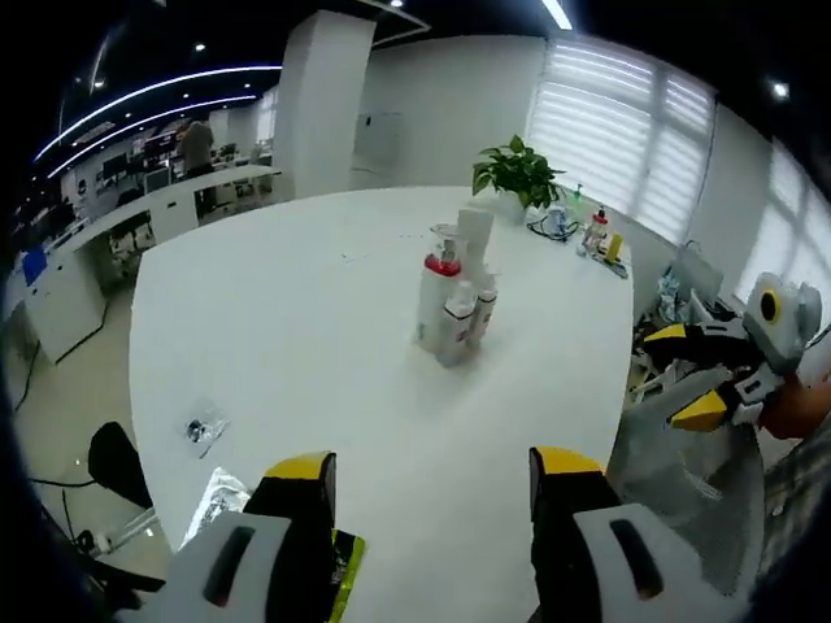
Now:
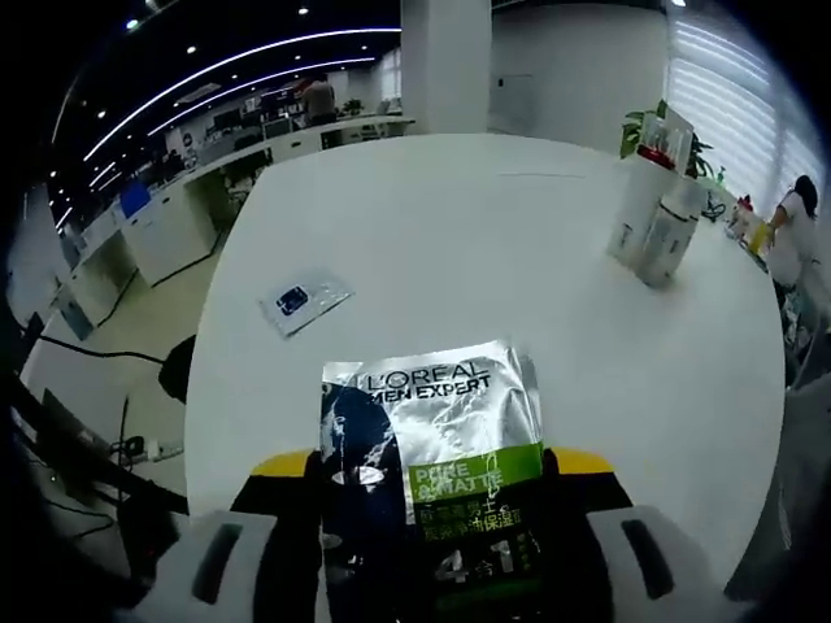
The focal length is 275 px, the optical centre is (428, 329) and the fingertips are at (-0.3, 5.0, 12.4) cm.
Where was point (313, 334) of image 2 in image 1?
[214, 456]
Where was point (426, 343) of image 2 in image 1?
[279, 451]
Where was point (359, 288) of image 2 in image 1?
[235, 414]
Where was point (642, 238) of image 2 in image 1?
[434, 332]
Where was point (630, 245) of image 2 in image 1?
[427, 338]
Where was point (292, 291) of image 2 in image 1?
[193, 423]
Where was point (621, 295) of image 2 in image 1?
[416, 387]
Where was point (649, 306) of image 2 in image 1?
[439, 395]
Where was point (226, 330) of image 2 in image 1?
[162, 453]
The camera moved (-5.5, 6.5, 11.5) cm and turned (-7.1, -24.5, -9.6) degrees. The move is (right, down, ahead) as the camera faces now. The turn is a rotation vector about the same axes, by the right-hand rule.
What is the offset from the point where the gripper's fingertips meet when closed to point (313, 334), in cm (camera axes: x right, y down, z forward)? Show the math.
Same point in image 1: (214, 456)
Lens distortion: too large to triangulate
Depth by eye ≈ 16.6 cm
Right of the camera ≈ -7.4 cm
Down from the camera ≈ 0.3 cm
Offset = (right, down, depth) - fingertips = (-7.4, 0.3, 16.6) - (-0.3, 5.0, 12.4) = (-7.1, -4.7, 4.2) cm
Between the fingers? no
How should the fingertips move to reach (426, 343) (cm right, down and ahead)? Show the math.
Same point in image 1: (279, 451)
Lens distortion: too large to triangulate
Depth by eye ≈ 16.1 cm
Right of the camera = (x - centre x) · depth / focal length = (426 - 428) · 16.1 / 275 = -0.1 cm
Down from the camera = (y - centre y) · depth / focal length = (343 - 329) · 16.1 / 275 = 0.8 cm
Offset = (right, down, depth) - fingertips = (-0.1, 0.8, 16.1) - (-0.3, 5.0, 12.4) = (0.2, -4.2, 3.7) cm
Between the fingers? no
